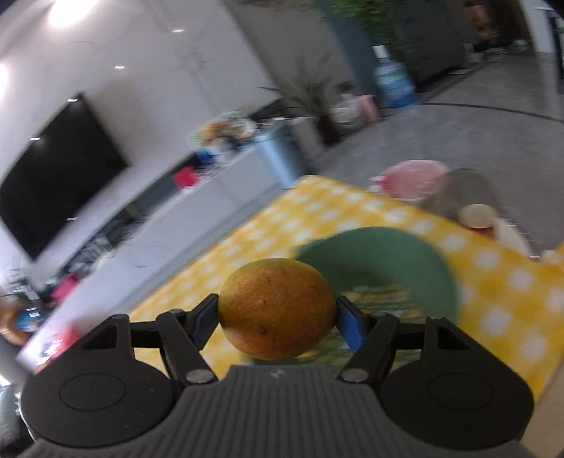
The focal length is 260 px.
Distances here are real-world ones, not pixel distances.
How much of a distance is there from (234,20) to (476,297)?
2.18 meters

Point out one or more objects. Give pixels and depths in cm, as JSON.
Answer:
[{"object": "yellowish-orange fruit", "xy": [277, 312], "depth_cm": 10.6}, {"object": "pink bowl", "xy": [411, 181], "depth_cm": 78.4}, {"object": "green bowl", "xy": [384, 257], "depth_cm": 27.1}]

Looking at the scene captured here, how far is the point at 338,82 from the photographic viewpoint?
1961 mm

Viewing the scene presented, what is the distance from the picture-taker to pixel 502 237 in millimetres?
446

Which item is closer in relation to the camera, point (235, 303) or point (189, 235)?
point (235, 303)

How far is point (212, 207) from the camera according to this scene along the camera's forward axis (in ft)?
5.56

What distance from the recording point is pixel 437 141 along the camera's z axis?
1260mm

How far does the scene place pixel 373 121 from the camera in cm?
187.9

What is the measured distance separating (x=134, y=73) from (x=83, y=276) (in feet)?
5.06

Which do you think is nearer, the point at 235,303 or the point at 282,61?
the point at 235,303

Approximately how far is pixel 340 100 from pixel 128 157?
1758 mm

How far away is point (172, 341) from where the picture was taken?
0.07m

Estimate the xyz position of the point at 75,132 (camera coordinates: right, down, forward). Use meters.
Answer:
(-1.378, -0.711, 1.295)

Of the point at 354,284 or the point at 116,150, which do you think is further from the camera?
the point at 116,150

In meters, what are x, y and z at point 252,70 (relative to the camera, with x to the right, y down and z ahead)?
(-0.190, -1.246, 1.690)

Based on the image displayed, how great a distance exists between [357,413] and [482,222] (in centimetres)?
56.3

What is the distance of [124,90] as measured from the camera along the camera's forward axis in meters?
1.39

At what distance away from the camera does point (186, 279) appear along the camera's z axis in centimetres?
55.6
